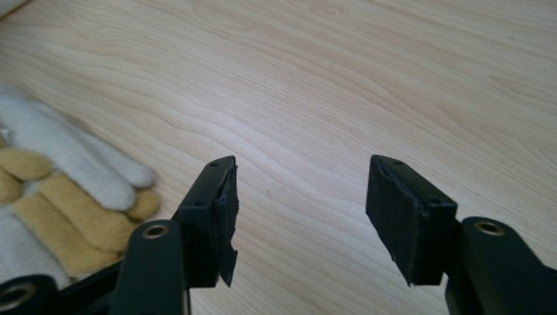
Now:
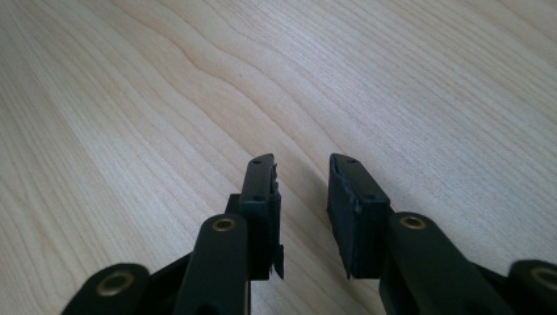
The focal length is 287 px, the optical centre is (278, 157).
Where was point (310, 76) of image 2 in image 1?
[246, 122]
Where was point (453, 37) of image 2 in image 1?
[318, 92]
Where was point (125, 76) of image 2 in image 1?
[126, 140]
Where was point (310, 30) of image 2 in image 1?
[241, 98]
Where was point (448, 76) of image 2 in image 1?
[319, 111]
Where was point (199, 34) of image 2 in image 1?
[173, 109]
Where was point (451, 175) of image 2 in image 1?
[331, 158]
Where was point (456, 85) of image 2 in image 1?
[324, 114]
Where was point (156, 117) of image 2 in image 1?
[153, 160]
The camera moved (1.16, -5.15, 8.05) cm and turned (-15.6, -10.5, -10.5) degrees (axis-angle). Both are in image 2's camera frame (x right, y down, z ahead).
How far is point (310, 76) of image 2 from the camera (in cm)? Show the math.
Same point in image 1: (246, 122)
Lens distortion: small
Corrected for the turn = (246, 122) rotated by (15.6, 10.5, 10.5) degrees = (313, 37)
Shift in y = 37 - 76 = -39 px
Pixels from centre = 37 - 157 = -120 px
Depth = (focal length · move down - pixels from centre · move ahead) / shift = (287 · (-5.15) - (-120) · 8.05) / (-39) = (-1478.05 - (-966)) / (-39) = -512.05 / (-39) = 13.1 cm
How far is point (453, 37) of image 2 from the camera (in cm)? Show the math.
Same point in image 1: (318, 92)
Lens distortion: small
Corrected for the turn = (318, 92) rotated by (15.6, 10.5, 10.5) degrees = (402, 12)
Shift in x = 402 - 453 = -51 px
Pixels from centre = 402 - 278 = 124 px
Depth = (focal length · move right - pixels from centre · move ahead) / shift = (287 · 1.16 - 124 · 8.05) / (-51) = (332.92 - 998.2) / (-51) = -665.28 / (-51) = 13.0 cm
